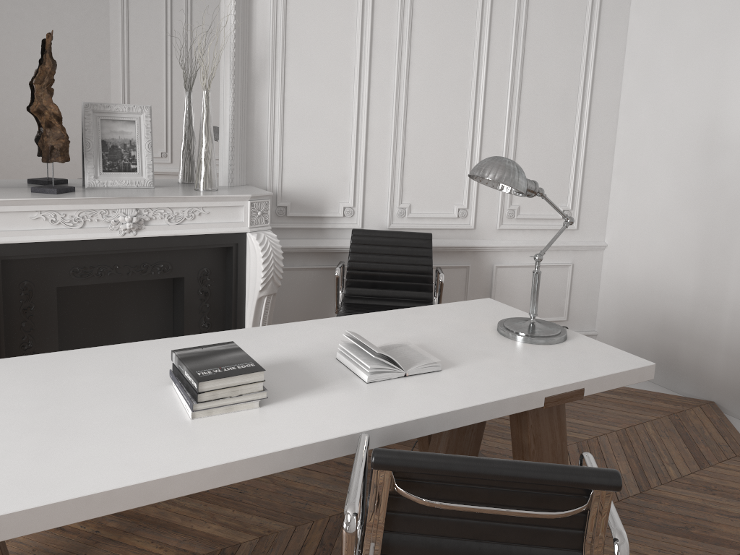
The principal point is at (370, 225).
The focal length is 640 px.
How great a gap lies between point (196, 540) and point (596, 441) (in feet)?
6.57

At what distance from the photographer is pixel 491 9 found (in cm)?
397

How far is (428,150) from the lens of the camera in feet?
13.2

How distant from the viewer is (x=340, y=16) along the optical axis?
3.74 metres

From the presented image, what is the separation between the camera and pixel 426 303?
3690 millimetres

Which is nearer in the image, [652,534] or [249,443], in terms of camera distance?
[249,443]

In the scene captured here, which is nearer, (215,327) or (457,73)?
(215,327)

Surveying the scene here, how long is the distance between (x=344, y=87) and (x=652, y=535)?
8.97 feet

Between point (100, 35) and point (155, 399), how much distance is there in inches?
85.0

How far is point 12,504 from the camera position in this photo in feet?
4.25

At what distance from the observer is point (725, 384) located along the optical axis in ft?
12.3

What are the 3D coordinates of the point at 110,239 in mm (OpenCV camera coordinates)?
(-1230, 66, 3032)

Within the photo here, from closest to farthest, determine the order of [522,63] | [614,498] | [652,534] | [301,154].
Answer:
[652,534] < [614,498] < [301,154] < [522,63]

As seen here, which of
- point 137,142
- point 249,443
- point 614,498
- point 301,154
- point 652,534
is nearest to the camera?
point 249,443

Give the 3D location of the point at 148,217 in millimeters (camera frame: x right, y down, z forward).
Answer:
(-1078, -38, 3109)

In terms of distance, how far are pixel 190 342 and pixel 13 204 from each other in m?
1.19

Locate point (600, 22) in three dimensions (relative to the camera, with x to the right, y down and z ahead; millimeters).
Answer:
(1505, -1327, 4163)

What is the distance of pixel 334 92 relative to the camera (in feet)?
12.5

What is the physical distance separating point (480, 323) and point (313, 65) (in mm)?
1919

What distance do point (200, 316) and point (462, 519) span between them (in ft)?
7.84

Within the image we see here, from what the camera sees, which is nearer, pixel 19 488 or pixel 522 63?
pixel 19 488

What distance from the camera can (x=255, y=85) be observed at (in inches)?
145

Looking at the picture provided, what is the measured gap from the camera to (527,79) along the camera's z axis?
4103 millimetres
